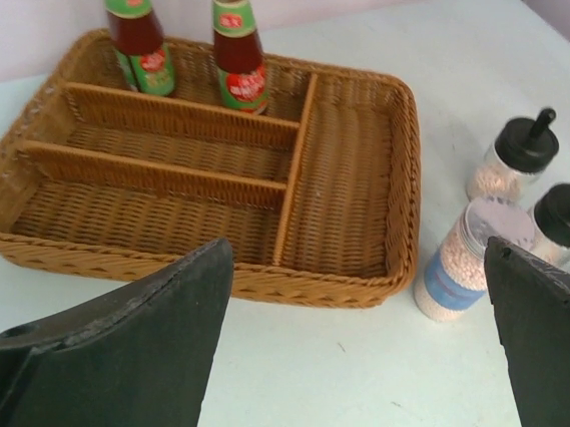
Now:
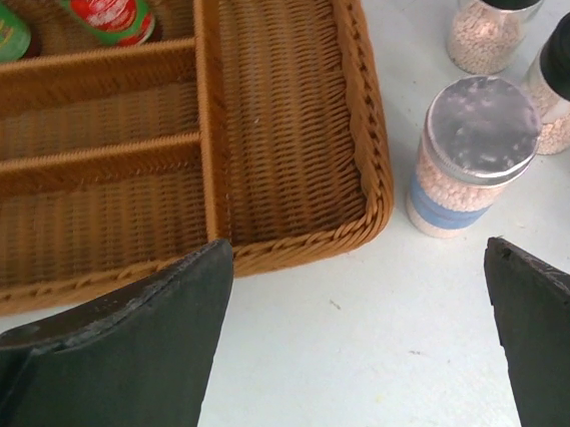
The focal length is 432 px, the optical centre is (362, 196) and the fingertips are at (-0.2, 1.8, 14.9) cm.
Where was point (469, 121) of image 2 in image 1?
[490, 221]
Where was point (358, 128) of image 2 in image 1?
[395, 219]
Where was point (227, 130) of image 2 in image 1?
[295, 193]
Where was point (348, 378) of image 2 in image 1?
[337, 409]
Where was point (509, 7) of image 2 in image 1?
[520, 170]
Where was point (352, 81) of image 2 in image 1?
[399, 186]
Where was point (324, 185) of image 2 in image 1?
[357, 254]
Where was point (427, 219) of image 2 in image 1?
[433, 294]
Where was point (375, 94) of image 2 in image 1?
[417, 197]
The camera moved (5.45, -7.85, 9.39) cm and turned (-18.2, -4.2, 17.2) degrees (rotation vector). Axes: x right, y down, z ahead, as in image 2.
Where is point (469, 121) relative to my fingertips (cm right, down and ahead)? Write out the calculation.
Match in image 1: (490, 221)
Lens distortion: small
With the camera's turn undone = (490, 221) rotated by (18.2, 4.2, -17.2) degrees = (512, 34)
Parallax in y = 34 - 121 = -87 px
Pixels from centre = 34 - 196 = -162 px
Depth = (focal length * move down - pixels from centre * move ahead) / parallax = (432 * (-7.85) - (-162) * 9.39) / (-87) = (-3391.2 - (-1521.18)) / (-87) = -1870.02 / (-87) = 21.5 cm
Right of the camera = (x - centre x) * depth / focal length = (469 - 362) * 21.5 / 432 = 5.3 cm
Down from the camera = (y - centre y) * depth / focal length = (121 - 196) * 21.5 / 432 = -3.7 cm
From the fingertips = (right, down, depth) - fingertips = (5.3, -3.7, 21.5) - (-0.2, 1.8, 14.9) = (5.5, -5.5, 6.6) cm
Between the fingers? no
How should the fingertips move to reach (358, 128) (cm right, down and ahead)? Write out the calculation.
Match in image 1: (395, 219)
Lens distortion: small
With the camera's turn undone = (395, 219) rotated by (18.2, 4.2, -17.2) degrees = (413, 64)
Parallax in y = 64 - 128 = -64 px
Pixels from centre = 64 - 196 = -132 px
Depth = (focal length * move down - pixels from centre * move ahead) / parallax = (432 * (-7.85) - (-132) * 9.39) / (-64) = (-3391.2 - (-1239.48)) / (-64) = -2151.72 / (-64) = 33.6 cm
Right of the camera = (x - centre x) * depth / focal length = (358 - 362) * 33.6 / 432 = -0.3 cm
Down from the camera = (y - centre y) * depth / focal length = (128 - 196) * 33.6 / 432 = -5.3 cm
From the fingertips = (right, down, depth) - fingertips = (-0.3, -5.3, 33.6) - (-0.2, 1.8, 14.9) = (-0.1, -7.1, 18.7) cm
Between the fingers? no
